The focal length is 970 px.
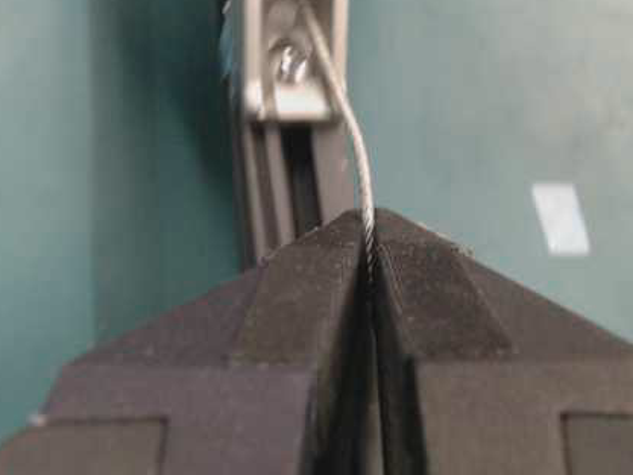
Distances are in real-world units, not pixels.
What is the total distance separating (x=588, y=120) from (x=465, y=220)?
47mm

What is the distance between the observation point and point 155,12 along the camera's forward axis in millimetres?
230

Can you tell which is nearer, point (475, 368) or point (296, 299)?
point (475, 368)

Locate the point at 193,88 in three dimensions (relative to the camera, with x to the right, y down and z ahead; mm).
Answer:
(-28, -34, 222)

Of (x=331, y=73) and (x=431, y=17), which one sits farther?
(x=431, y=17)

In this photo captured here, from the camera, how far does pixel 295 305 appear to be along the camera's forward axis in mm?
111

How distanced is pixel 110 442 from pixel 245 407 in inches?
0.48

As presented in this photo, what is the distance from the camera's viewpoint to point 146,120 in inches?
8.51

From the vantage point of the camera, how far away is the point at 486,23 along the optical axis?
9.76 inches

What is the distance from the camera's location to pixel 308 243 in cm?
13.9

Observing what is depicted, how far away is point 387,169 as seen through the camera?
0.732 feet

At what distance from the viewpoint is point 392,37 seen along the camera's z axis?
0.241 m

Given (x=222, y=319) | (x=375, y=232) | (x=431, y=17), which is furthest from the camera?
(x=431, y=17)

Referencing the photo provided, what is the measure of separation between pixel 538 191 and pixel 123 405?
16.2cm

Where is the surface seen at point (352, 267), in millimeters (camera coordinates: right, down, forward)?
(5, 4, 127)

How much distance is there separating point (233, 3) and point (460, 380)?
11.7 centimetres

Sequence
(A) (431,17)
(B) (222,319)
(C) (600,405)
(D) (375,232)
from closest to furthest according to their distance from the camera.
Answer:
(C) (600,405) → (B) (222,319) → (D) (375,232) → (A) (431,17)

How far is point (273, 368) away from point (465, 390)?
1.8 centimetres

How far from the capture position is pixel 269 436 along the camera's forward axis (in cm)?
7.8

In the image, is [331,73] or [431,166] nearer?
[331,73]

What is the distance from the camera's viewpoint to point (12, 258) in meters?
0.197

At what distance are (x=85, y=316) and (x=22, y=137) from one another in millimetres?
44

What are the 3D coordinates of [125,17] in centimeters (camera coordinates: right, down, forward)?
(-4.5, -5.2, 22.8)
